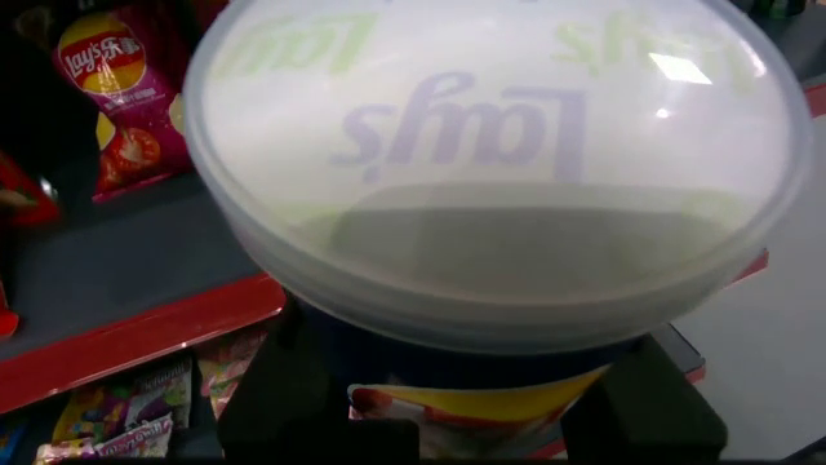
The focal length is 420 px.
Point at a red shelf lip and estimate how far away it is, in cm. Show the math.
Pixel: (105, 350)
Edge pixels: (130, 319), (145, 361)
Span in the image = √((145 - 130)² + (361 - 319)²) = 45 px
Actual span ≈ 3.7 cm
Distance from the camera = focal length · actual span / span in the image = 420 · 3.7 / 45 = 34.5 cm
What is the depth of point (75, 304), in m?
0.342
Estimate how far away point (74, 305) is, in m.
0.341
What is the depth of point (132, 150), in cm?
42.2
